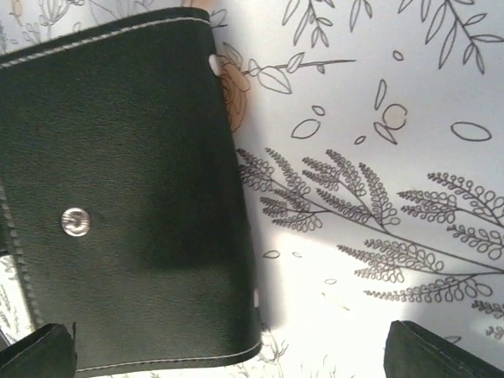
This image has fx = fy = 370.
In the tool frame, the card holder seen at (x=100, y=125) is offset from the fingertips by 39 millimetres left, 48 millimetres up and 35 millimetres forward.
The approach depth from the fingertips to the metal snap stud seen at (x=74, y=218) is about 29 millimetres.
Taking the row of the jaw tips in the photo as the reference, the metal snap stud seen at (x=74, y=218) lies above it.
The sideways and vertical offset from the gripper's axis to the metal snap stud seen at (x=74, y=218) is 49 millimetres left and 21 millimetres up.
